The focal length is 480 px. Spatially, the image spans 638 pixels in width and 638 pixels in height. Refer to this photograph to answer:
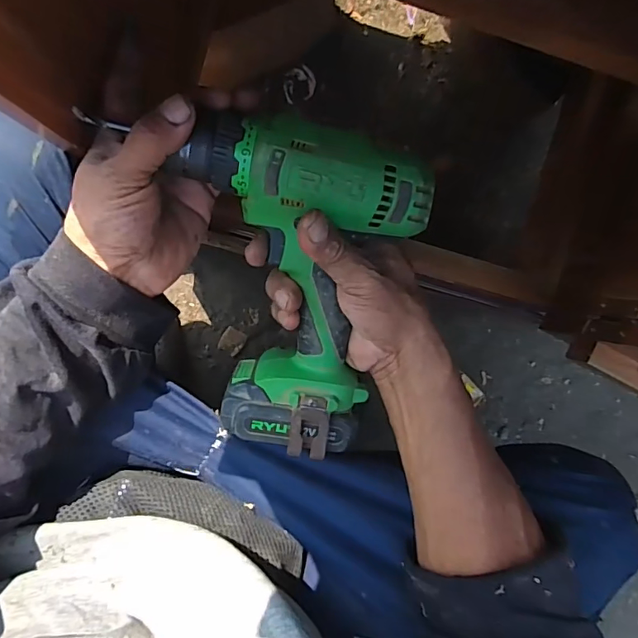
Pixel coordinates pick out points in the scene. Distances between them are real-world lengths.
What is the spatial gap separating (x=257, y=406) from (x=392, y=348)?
0.324ft

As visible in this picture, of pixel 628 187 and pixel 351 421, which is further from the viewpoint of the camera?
pixel 628 187

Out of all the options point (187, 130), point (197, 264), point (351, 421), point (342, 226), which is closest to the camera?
point (187, 130)

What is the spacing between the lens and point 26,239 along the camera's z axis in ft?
0.993

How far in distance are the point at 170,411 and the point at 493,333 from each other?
0.524 meters

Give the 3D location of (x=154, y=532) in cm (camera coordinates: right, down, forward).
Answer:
(-11.3, 14.6, 32.6)

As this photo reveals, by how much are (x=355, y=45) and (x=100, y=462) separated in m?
0.628

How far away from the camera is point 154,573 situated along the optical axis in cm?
31.4

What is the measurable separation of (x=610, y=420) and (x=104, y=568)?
2.368 feet

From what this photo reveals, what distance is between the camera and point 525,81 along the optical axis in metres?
0.636

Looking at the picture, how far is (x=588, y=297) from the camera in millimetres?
433

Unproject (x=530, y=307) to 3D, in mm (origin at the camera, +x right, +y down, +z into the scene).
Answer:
(222, -12, 501)

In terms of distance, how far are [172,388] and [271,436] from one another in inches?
3.31

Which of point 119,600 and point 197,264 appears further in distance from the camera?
point 197,264

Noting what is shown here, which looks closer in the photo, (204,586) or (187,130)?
(187,130)

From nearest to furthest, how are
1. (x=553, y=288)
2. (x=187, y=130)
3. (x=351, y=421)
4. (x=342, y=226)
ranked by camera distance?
(x=187, y=130) < (x=342, y=226) < (x=351, y=421) < (x=553, y=288)

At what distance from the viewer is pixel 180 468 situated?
35.7 centimetres

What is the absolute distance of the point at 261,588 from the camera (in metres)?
0.292

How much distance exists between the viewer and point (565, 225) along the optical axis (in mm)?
496

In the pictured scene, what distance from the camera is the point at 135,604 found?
306 millimetres

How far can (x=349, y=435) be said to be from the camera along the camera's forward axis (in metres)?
0.322

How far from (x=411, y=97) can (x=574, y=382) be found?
0.486m

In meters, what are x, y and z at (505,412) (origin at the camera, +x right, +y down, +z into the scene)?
(0.281, 0.141, 0.717)
